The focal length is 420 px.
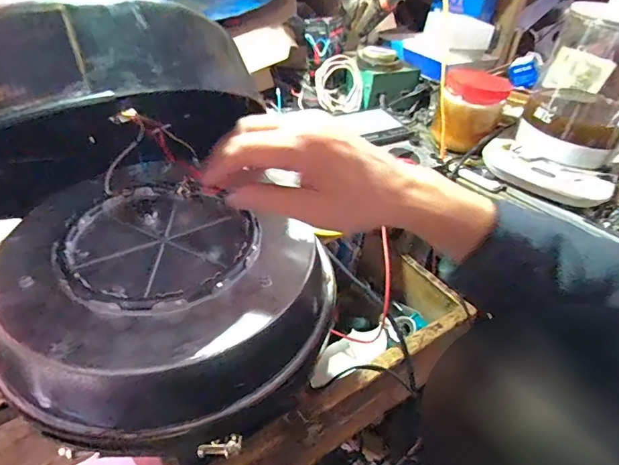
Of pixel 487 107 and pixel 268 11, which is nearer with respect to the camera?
pixel 487 107

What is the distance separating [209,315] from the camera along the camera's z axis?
0.298 m

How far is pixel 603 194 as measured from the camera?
1.792ft

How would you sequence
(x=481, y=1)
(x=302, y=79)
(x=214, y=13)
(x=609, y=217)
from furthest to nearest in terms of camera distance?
1. (x=481, y=1)
2. (x=302, y=79)
3. (x=214, y=13)
4. (x=609, y=217)

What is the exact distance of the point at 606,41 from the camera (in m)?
0.535

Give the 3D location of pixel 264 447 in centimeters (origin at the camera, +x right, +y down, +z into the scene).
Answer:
(-4.3, 20.6, 40.2)

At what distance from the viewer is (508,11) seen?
3.221 feet

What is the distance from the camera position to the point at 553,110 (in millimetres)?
565

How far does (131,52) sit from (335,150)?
0.463ft

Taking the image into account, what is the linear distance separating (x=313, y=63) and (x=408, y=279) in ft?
1.372

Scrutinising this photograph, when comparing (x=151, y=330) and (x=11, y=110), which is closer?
(x=11, y=110)

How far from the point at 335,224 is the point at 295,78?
57.1 cm

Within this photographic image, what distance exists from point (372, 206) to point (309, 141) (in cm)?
6.4

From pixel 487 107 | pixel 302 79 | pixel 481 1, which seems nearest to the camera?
pixel 487 107

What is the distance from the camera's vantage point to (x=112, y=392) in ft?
0.871

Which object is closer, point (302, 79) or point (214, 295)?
point (214, 295)

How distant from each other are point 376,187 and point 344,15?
657 millimetres

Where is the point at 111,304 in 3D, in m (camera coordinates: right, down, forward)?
(-0.141, 0.051, 0.297)

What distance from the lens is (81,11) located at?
25.1cm

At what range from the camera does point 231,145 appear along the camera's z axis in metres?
0.288

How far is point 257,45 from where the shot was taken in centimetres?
72.3

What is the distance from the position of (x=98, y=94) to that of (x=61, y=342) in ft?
0.525

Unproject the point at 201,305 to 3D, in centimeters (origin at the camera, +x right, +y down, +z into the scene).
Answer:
(-7.8, 5.3, 30.4)
